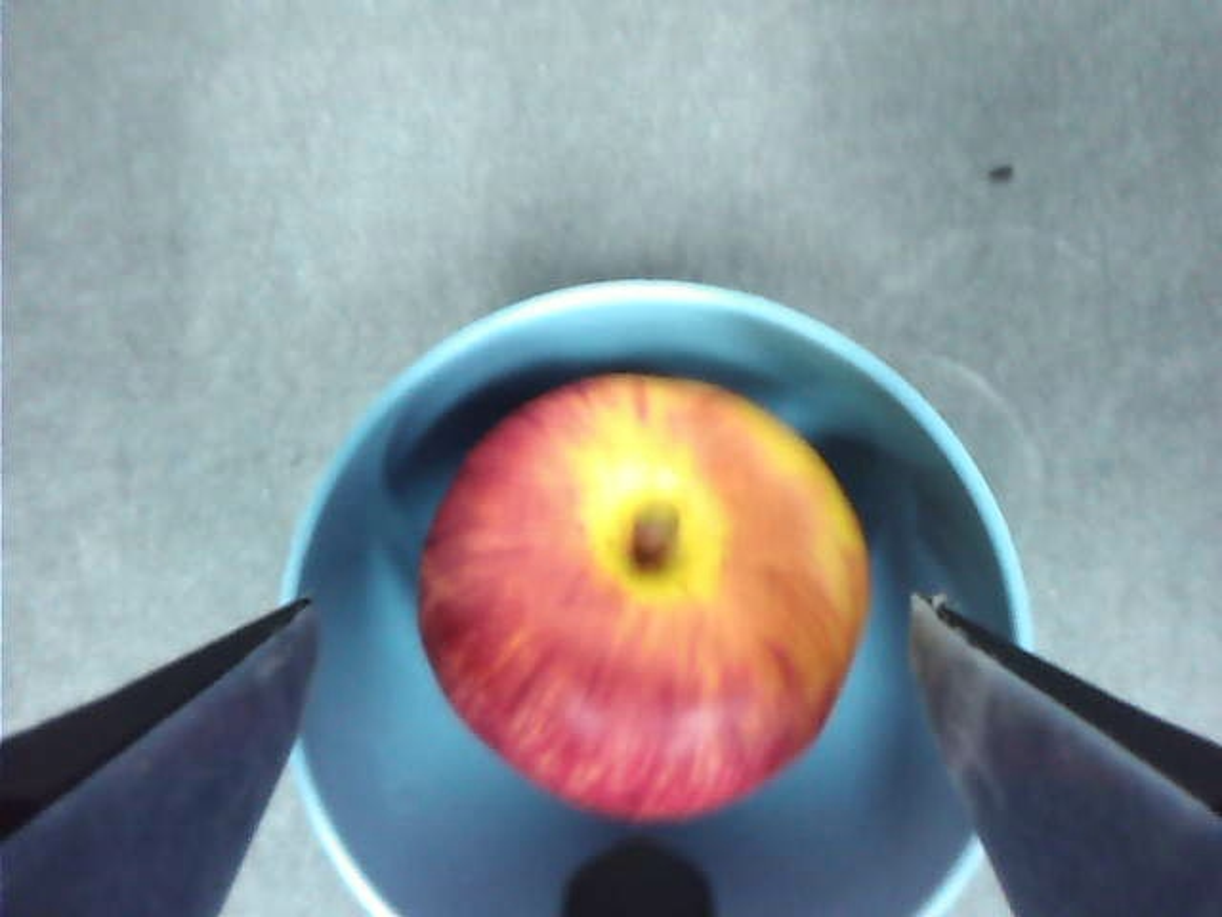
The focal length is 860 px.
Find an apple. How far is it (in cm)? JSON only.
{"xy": [646, 593], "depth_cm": 13.1}
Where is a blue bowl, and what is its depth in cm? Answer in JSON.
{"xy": [380, 516], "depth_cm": 15.9}
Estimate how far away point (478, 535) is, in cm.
13.7
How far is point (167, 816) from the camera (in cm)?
7.4
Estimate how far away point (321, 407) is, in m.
0.204
